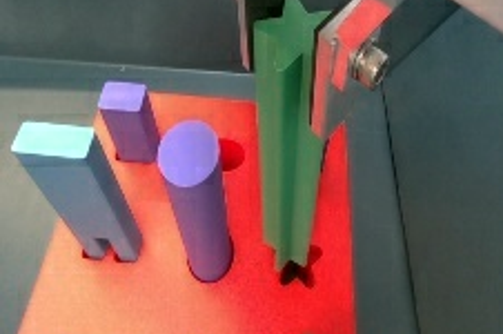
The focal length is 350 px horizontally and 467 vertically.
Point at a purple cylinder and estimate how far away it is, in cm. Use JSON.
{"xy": [188, 156], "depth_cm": 18.2}
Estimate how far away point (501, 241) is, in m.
0.27
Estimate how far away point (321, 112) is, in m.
0.13
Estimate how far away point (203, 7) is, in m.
0.38
